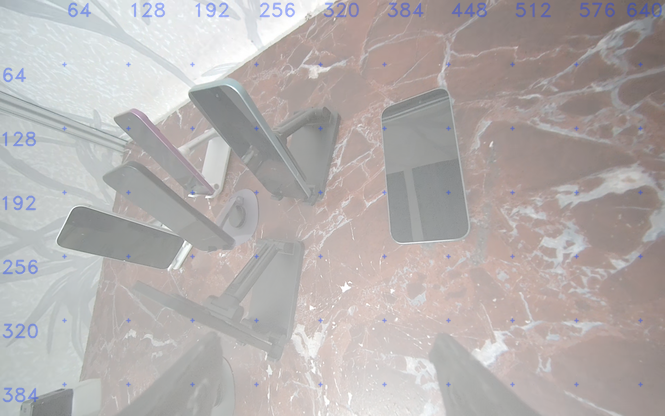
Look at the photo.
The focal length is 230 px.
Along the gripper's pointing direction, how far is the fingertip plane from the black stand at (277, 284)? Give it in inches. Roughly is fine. 7 in
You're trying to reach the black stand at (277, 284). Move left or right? left
